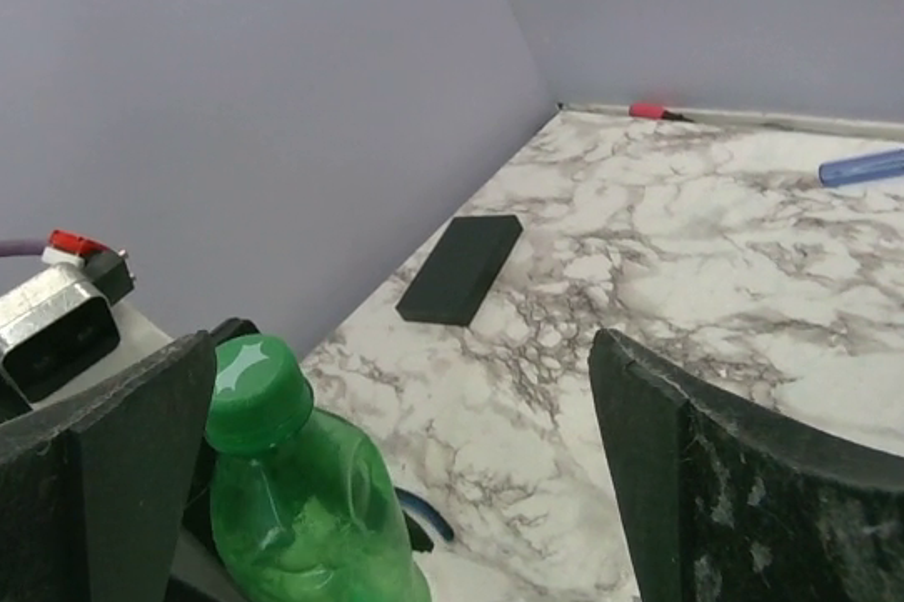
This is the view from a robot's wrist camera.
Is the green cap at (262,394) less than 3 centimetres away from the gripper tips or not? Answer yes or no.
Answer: No
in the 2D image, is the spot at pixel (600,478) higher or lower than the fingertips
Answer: Lower
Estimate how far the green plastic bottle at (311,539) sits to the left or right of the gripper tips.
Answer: Left 2.7 centimetres
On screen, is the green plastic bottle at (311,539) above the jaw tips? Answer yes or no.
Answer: No
